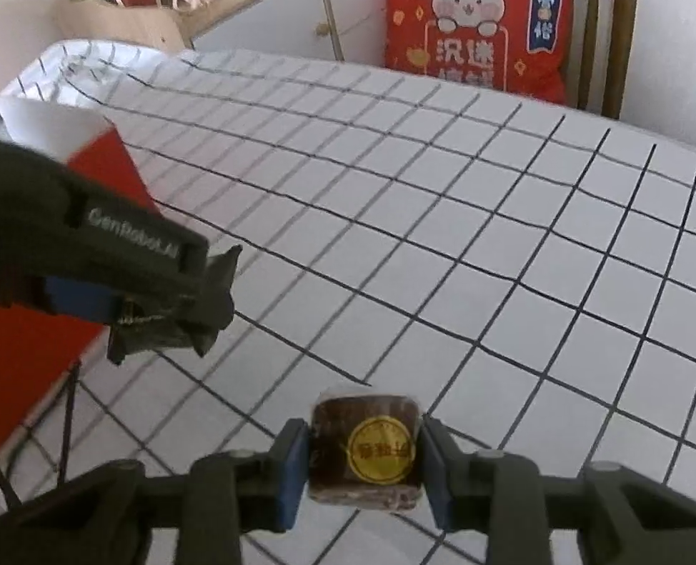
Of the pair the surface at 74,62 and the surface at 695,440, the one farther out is the surface at 74,62.
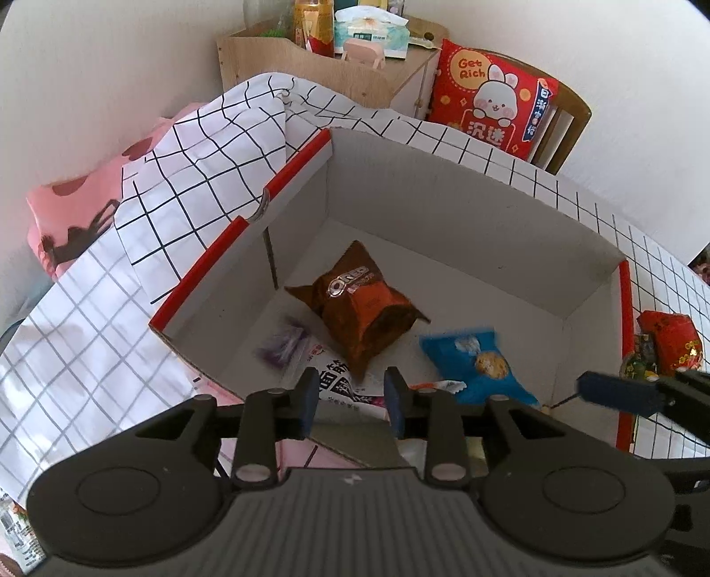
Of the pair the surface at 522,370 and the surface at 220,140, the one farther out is the surface at 220,140.
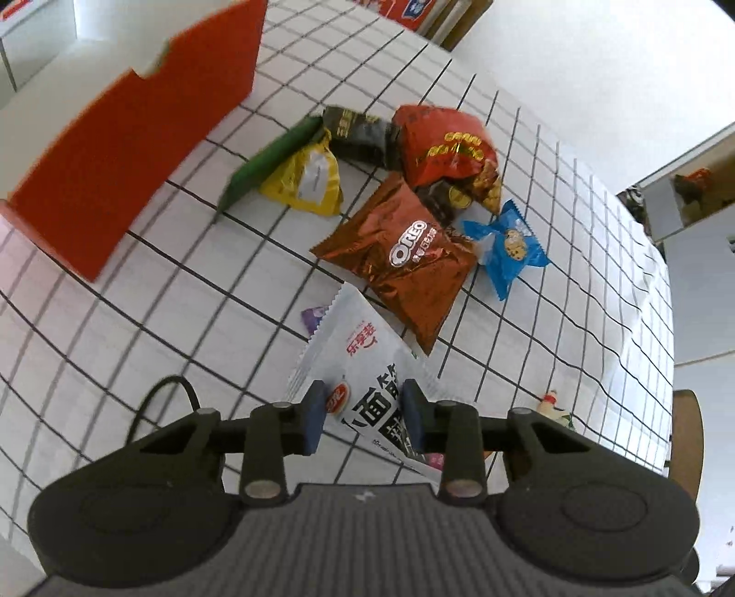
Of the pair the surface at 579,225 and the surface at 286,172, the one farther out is the surface at 579,225.
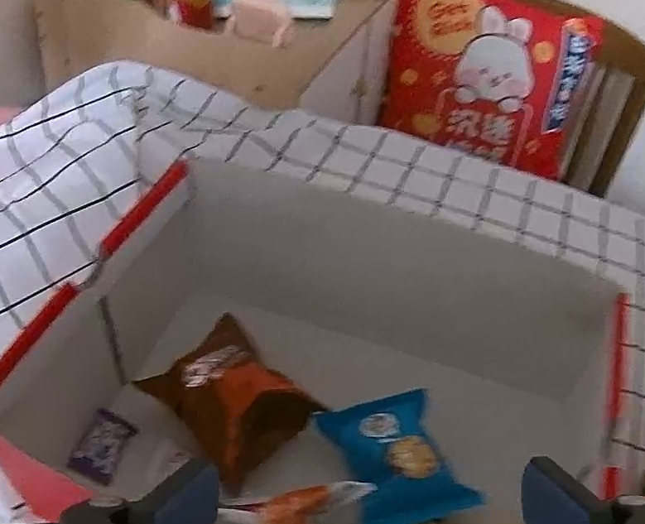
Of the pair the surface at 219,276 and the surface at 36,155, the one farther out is the surface at 36,155.
